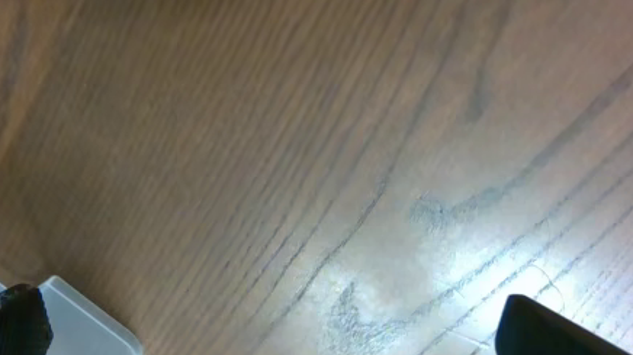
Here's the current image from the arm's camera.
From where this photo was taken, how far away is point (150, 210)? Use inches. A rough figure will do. 9 inches or so.
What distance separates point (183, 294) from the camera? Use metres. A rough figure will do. Approximately 0.24 metres.
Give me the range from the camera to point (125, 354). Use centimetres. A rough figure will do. Estimated at 24 centimetres.
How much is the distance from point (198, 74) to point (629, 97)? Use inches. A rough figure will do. approx 8 inches
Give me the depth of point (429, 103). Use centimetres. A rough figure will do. 22 centimetres.
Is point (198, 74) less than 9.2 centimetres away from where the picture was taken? No
